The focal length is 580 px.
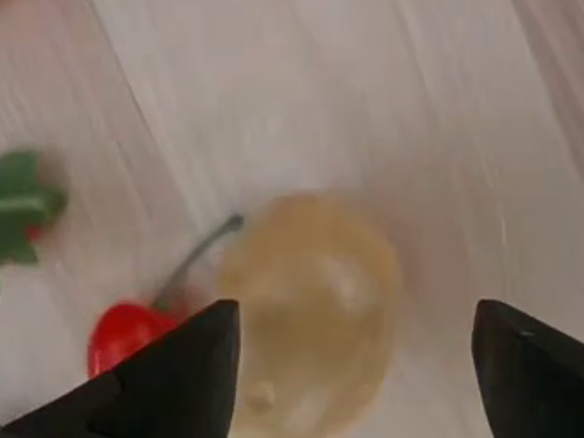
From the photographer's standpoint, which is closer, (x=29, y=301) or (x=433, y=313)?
(x=433, y=313)

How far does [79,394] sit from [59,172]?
0.340 ft

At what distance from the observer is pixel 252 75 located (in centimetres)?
14.6

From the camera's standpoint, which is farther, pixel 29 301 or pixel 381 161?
pixel 29 301

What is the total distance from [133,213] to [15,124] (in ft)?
0.14

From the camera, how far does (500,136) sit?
13.5cm

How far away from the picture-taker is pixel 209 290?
0.15 meters

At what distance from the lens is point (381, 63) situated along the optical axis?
13.9cm

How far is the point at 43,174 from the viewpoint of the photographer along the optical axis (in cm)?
16.2

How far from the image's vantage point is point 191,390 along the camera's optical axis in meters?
0.08

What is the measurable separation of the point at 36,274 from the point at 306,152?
3.37 inches

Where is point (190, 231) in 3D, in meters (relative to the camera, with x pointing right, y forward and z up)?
(-0.027, 0.154, -0.003)

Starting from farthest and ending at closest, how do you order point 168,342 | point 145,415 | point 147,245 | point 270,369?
point 147,245, point 270,369, point 168,342, point 145,415

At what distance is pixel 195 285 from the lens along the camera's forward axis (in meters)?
0.15

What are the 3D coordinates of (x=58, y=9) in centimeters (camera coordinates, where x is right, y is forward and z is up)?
(-6.2, 15.6, 5.6)

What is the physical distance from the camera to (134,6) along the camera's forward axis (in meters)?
0.15

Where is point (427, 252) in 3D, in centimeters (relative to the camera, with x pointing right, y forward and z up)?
(3.3, 14.1, -0.8)

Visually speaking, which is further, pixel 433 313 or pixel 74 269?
pixel 74 269

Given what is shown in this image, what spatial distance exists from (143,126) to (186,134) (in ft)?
0.04

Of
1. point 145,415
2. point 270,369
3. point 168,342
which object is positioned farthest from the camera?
point 270,369

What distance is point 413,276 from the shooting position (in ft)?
0.47

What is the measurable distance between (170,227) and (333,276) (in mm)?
52
